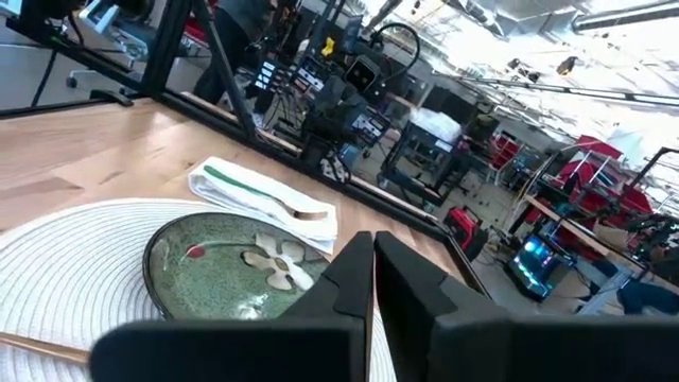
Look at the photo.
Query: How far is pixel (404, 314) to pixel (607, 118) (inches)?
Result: ~218.0 in
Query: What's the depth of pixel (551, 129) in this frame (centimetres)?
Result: ~448.2 cm
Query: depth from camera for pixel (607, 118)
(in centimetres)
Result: ~432.1 cm
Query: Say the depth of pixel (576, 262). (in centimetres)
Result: ~342.6 cm
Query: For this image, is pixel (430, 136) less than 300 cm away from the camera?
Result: no
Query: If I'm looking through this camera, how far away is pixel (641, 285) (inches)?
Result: ~111.7 in
